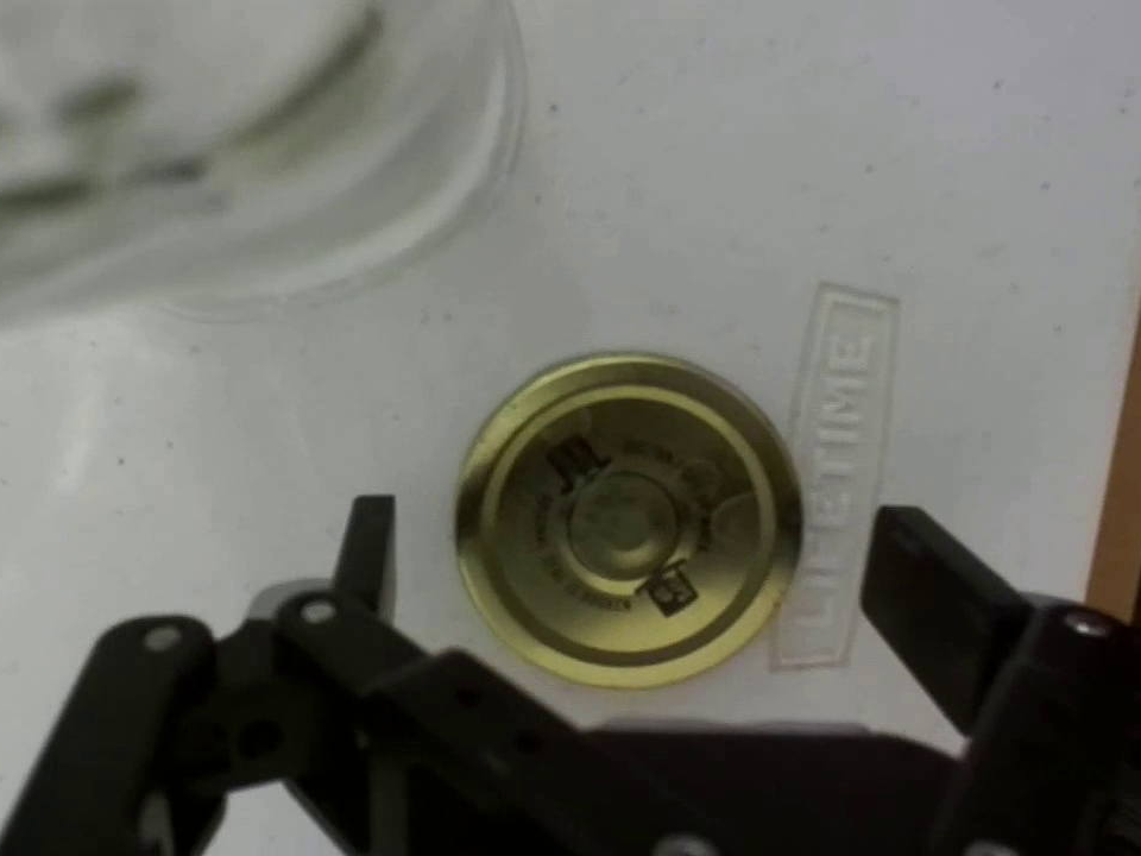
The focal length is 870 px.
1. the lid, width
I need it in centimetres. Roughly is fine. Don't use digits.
Seven centimetres
